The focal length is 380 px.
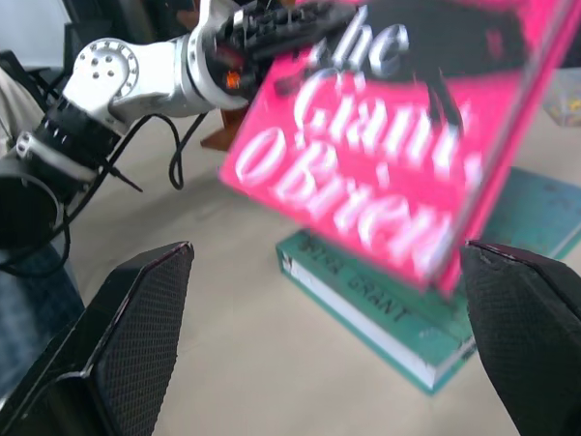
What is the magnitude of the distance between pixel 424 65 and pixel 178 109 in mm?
218

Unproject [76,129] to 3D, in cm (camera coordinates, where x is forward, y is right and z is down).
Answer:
(32.3, -18.2, -7.6)

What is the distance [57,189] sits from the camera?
328mm

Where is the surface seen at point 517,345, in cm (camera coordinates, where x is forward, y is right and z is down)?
(7.5, 4.4, 2.5)

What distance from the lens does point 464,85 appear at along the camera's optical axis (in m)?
0.181

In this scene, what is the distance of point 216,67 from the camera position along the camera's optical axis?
28.7 cm

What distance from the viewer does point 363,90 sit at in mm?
214

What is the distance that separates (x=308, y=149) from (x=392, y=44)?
0.074 metres

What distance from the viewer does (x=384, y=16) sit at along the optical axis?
0.714 feet

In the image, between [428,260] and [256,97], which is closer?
[428,260]

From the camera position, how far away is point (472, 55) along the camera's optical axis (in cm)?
18.2

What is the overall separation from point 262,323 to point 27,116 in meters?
1.480

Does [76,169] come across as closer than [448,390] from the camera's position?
No

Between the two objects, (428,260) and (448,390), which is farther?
(448,390)

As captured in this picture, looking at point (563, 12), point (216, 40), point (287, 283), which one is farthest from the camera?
point (287, 283)

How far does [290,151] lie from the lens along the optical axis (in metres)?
0.236

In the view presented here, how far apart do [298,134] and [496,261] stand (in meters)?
0.169

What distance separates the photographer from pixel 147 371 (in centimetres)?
7.2

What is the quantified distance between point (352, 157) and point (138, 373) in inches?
6.49

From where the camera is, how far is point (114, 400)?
61 millimetres

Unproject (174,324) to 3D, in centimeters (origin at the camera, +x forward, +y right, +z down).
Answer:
(8.7, -2.6, 2.4)

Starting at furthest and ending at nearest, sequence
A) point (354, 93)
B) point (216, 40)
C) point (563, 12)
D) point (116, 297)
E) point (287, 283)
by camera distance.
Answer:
point (287, 283) > point (216, 40) > point (354, 93) > point (563, 12) > point (116, 297)

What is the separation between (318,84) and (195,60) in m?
0.110
